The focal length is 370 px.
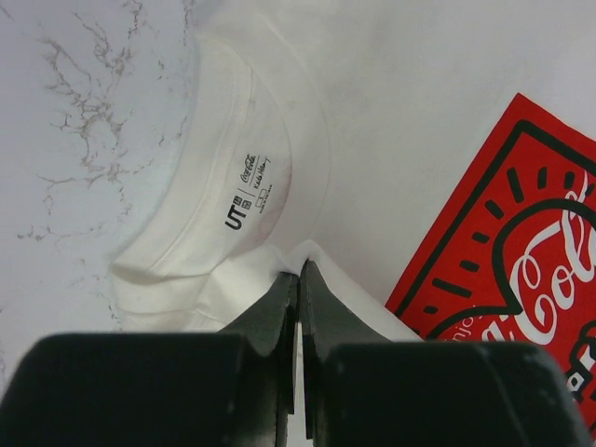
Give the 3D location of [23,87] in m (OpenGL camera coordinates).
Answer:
(-0.147, 0.073, -0.190)

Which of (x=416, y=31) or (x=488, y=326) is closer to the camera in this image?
(x=416, y=31)

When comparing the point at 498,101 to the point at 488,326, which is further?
the point at 488,326

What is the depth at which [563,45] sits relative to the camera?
0.690 ft

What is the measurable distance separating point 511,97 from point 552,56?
3.1 cm

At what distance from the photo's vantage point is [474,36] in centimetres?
20.4

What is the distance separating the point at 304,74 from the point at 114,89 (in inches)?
4.06

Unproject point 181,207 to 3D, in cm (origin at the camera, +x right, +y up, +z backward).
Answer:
(-7.4, 1.1, -21.9)

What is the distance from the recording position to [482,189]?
0.769ft

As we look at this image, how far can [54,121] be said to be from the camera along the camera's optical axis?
0.20 m

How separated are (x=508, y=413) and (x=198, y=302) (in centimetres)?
23.3

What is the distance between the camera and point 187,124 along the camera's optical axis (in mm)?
204

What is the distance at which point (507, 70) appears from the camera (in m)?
0.21

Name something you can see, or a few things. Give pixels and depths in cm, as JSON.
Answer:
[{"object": "collar label", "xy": [247, 191], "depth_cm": 22.0}]

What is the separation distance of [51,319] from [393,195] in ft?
0.77

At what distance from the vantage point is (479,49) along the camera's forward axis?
0.678 feet

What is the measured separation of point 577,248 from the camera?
256mm

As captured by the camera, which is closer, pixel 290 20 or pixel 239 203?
pixel 290 20
